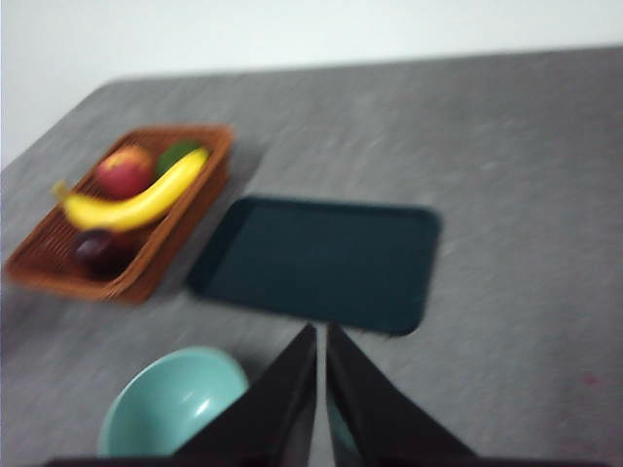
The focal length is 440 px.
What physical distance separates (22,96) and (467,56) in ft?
3.480

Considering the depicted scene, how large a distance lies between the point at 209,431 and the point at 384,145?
549 mm

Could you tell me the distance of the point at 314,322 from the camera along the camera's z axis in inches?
16.98

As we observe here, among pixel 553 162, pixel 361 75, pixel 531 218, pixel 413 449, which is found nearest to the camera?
pixel 413 449

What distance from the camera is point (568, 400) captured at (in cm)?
33.4

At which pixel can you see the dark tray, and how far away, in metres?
(321, 257), 0.482 metres

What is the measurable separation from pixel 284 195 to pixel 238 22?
0.396 m

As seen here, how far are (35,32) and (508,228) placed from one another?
3.356ft

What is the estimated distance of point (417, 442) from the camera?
0.069m

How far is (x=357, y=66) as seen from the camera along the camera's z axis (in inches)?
29.72

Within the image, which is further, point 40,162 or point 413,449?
point 40,162

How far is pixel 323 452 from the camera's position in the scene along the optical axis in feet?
1.151

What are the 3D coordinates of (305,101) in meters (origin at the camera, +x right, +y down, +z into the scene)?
(-0.023, -0.214, 0.718)

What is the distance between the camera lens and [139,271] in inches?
17.85

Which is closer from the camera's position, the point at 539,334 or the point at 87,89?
the point at 539,334

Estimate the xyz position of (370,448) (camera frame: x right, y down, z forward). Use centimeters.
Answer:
(0.8, 3.3, 6.8)

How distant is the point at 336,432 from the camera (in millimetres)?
102

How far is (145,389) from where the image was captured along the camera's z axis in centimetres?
37.8
